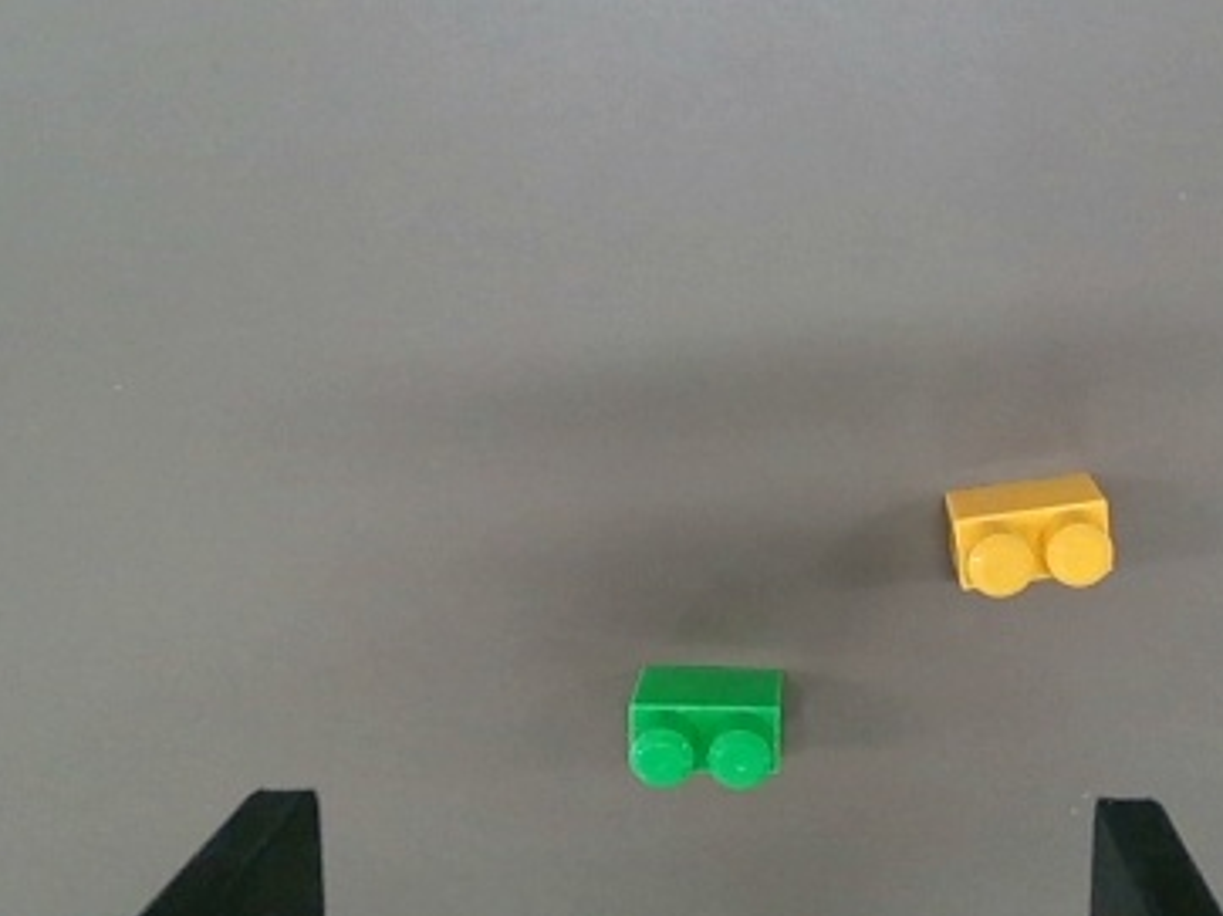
> Which direction, right or left in the image, do you nudge the green brick seen at column 697, row 721 to move it nearer the yellow block seen at column 1021, row 535?
right
> If the arm swaps the places of the green brick seen at column 697, row 721 and the yellow block seen at column 1021, row 535, which way does the green brick seen at column 697, row 721 travel in the image, left or right?
right
